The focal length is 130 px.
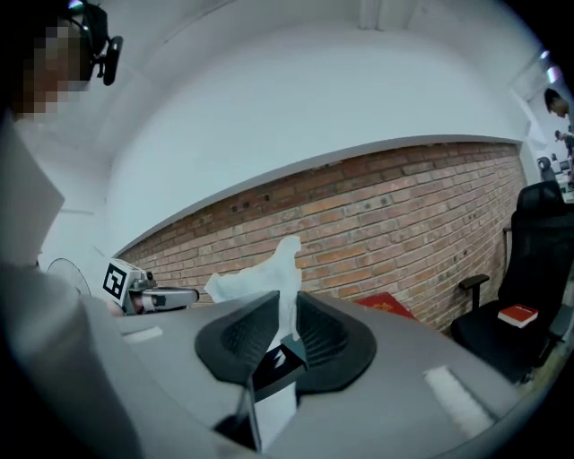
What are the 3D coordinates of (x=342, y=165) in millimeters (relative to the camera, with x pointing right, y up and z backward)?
(259, 299, -595)

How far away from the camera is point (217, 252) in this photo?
0.719 m

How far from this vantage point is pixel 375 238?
0.559m

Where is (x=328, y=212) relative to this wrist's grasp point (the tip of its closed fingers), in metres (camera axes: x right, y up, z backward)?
(0.192, 0.119, -0.499)

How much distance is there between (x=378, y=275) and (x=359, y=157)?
57.7 cm

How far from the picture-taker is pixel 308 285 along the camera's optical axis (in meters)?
0.612

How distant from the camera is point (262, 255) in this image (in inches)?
26.11

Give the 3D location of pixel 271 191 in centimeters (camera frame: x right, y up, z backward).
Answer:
(-8.6, 18.0, -66.3)

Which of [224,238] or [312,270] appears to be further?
[224,238]

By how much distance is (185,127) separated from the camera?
0.644 metres

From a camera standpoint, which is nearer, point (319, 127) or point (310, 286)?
point (319, 127)

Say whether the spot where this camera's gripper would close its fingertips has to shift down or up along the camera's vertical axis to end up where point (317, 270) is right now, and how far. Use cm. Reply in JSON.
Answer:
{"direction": "down", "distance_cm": 14.8}

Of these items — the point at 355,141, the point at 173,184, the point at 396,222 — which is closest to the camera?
the point at 355,141

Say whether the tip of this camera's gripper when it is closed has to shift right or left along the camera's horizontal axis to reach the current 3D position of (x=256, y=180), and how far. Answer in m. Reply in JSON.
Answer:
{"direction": "left", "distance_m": 0.132}

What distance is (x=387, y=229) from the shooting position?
1.798 feet

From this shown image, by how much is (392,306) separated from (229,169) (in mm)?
883

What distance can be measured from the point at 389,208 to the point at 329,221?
0.983 ft

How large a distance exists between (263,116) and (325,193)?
1.550 ft

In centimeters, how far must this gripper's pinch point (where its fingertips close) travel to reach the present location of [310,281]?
55.6

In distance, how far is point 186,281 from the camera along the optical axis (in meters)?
0.772

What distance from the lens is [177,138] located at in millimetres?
655

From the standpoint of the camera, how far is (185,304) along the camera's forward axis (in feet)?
0.662

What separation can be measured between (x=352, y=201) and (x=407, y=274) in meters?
0.460

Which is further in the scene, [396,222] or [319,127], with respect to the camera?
[396,222]

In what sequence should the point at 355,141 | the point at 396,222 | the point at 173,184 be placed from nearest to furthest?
the point at 355,141 → the point at 396,222 → the point at 173,184

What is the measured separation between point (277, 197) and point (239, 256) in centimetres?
37.1

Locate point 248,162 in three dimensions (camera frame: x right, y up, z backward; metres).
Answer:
(-0.170, 0.278, -0.538)
